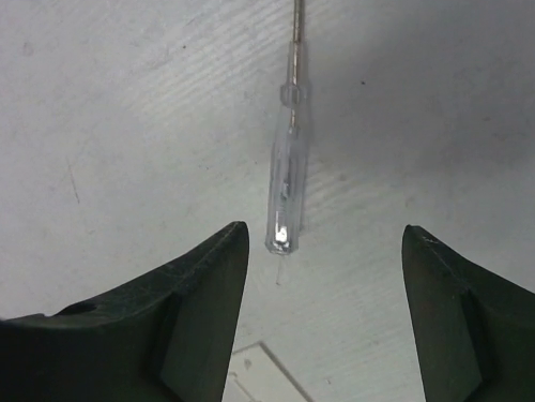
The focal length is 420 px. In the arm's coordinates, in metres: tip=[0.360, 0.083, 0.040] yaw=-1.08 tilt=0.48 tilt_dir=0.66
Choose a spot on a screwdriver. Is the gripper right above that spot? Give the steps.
Screwdriver: at (289, 148)
Spot straight below the gripper: (331, 193)
Offset right in the picture ≈ -0.017 m
Offset up in the picture ≈ 0.019 m
Picture right, in the arm's axes = (cos(yaw), sin(yaw)) = (cos(-1.08), sin(-1.08)) = (0.471, -0.882)
Picture up, in the arm's axes = (-sin(yaw), cos(yaw)) = (0.882, 0.471)
Move = offset right * picture right + offset up * picture up = -0.017 * (0.471, -0.882) + 0.019 * (0.882, 0.471) = (0.009, 0.024) m
Target = tip + move = (0.360, 0.083) + (0.009, 0.024) = (0.369, 0.107) m
Length of the move = sqrt(0.009^2 + 0.024^2) = 0.026 m
Lined up (within 0.02 m)? 0.026 >= 0.02, so no
